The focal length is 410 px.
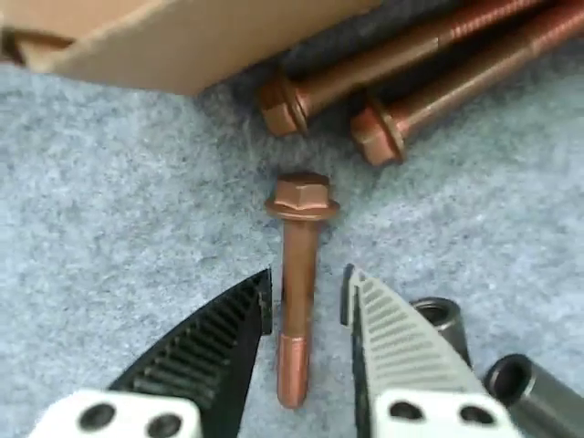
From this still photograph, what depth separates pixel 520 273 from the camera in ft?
0.395

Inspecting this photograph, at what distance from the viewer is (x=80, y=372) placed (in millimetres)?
140

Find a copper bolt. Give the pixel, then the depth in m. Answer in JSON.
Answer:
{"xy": [298, 264], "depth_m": 0.117}

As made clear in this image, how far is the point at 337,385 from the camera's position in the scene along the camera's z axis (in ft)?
0.440

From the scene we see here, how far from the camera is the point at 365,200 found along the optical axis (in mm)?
118

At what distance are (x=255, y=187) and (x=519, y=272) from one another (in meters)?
0.080

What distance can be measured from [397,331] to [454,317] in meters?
0.033

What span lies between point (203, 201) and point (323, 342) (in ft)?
0.190

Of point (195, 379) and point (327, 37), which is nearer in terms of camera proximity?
point (195, 379)

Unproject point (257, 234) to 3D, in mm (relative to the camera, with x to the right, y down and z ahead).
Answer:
(-8, 6, 122)

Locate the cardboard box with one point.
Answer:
(183, 37)

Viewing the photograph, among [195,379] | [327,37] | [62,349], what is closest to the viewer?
[195,379]

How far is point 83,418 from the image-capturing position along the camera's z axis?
0.071 m

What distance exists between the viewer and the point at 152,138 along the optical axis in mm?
117

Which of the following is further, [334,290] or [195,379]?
[334,290]

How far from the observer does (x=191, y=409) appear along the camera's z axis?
0.238 ft

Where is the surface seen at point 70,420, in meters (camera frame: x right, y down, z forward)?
(-0.036, 0.035, 0.069)

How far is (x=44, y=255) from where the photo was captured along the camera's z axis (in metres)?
0.129

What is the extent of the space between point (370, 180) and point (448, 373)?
0.180 ft
